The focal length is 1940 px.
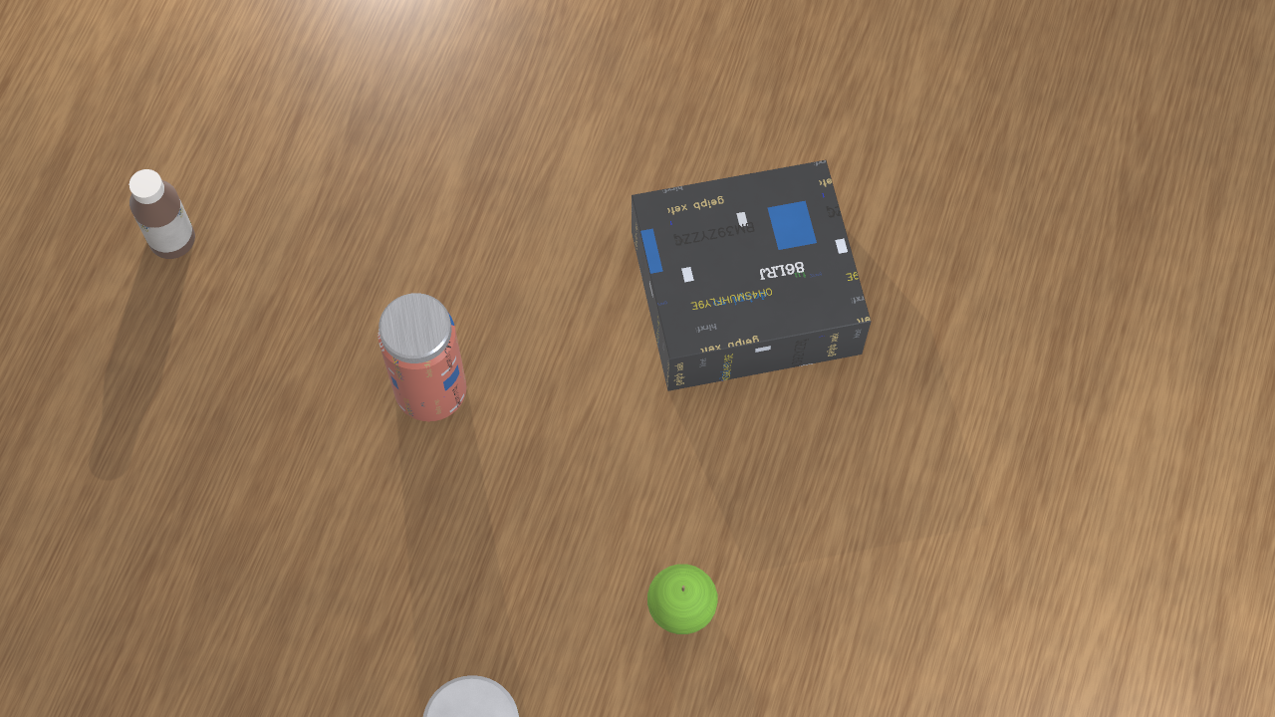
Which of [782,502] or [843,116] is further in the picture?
[843,116]

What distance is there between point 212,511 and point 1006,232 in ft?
2.679

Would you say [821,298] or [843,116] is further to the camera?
[843,116]

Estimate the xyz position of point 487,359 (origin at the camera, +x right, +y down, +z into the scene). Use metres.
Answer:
(-0.145, 0.001, 1.866)

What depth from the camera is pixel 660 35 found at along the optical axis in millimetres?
2010

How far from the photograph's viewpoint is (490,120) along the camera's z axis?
6.461ft

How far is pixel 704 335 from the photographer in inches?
70.48

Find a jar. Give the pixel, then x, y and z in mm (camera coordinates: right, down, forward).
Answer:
(422, 357), at (-189, -1, 1702)

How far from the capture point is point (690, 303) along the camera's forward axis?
5.915 ft

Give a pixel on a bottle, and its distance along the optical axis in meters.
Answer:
[160,215], 1.831 meters

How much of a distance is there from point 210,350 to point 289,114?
0.268 m

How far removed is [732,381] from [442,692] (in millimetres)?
408

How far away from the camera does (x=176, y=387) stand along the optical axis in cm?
185.3

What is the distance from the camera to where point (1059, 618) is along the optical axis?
5.796 feet

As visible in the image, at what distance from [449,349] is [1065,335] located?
0.603 metres

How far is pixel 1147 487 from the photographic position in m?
1.817

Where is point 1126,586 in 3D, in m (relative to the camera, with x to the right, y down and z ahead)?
(0.449, 0.209, 1.779)

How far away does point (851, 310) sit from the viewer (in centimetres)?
180.1
